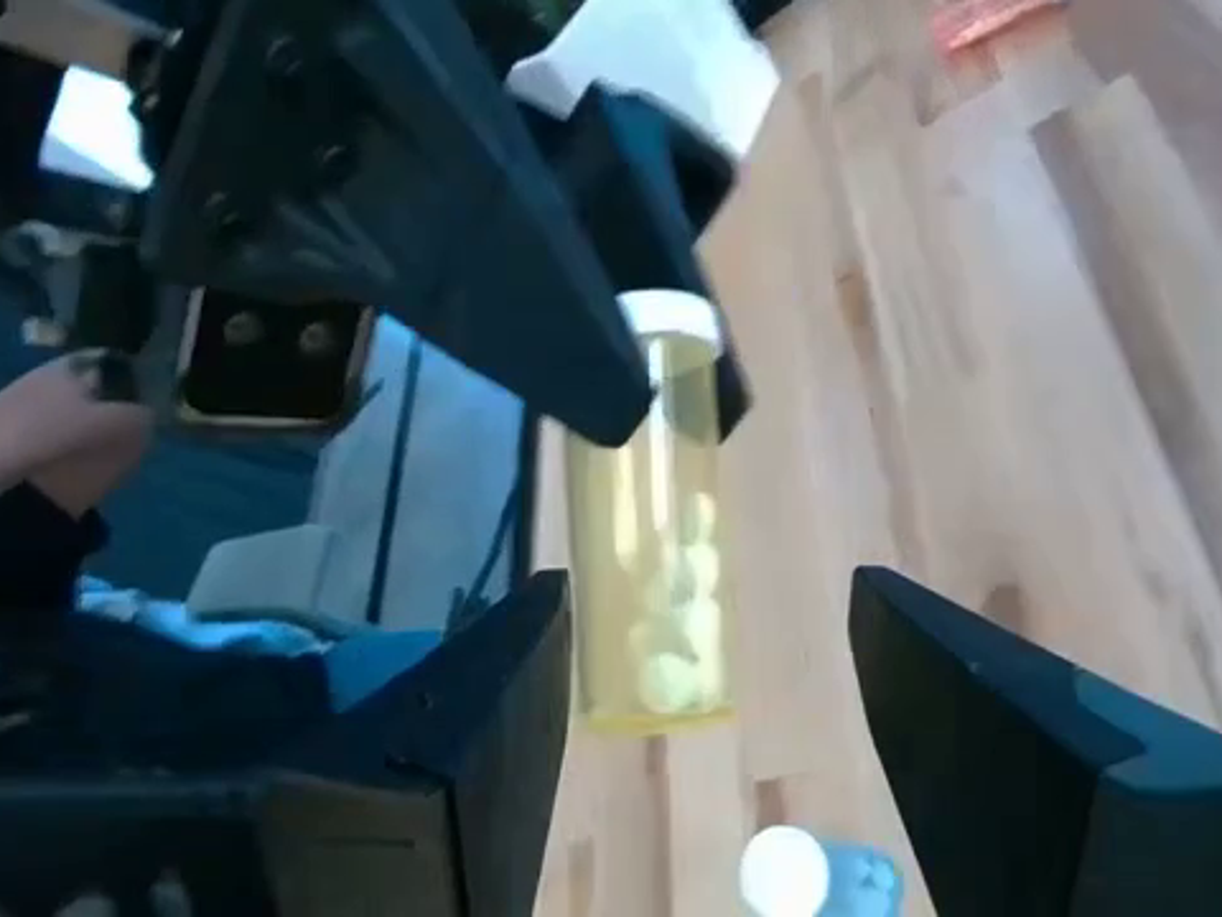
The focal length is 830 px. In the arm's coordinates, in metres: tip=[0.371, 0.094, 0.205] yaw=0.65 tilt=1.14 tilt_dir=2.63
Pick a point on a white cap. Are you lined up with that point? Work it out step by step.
White cap: at (785, 857)
Where the gripper would land if lowered vertically: (1154, 847)
Offset right in the picture ≈ -0.087 m
Offset up in the picture ≈ 0.000 m
Picture right, in the arm's axes = (cos(yaw), sin(yaw)) = (cos(0.65), sin(0.65)) = (0.796, 0.605)
Picture up, in the arm's axes = (-sin(yaw), cos(yaw)) = (-0.605, 0.796)
Move = offset right × picture right + offset up × picture up = -0.087 × (0.796, 0.605) + 0.000 × (-0.605, 0.796) = (-0.069, -0.053) m
Target = tip + move = (0.371, 0.094) + (-0.069, -0.053) = (0.302, 0.041) m
Length of the move = √((-0.069)² + (-0.053)²) = 0.087 m
Lined up (within 0.02 m)? 0.087 ≥ 0.02, so no
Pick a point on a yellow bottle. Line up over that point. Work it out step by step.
Yellow bottle: at (642, 487)
Where the gripper would land if lowered vertically: (1154, 847)
Offset right in the picture ≈ -0.011 m
Offset up in the picture ≈ 0.021 m
Picture right, in the arm's axes = (cos(yaw), sin(yaw)) = (cos(0.65), sin(0.65)) = (0.796, 0.605)
Picture up, in the arm's axes = (-sin(yaw), cos(yaw)) = (-0.605, 0.796)
Move = offset right × picture right + offset up × picture up = -0.011 × (0.796, 0.605) + 0.021 × (-0.605, 0.796) = (-0.021, 0.010) m
Target = tip + move = (0.371, 0.094) + (-0.021, 0.010) = (0.350, 0.104) m
Length of the move = √((-0.021)² + 0.010²) = 0.023 m
Lined up already (within 0.02 m)? 0.023 ≥ 0.02, so no
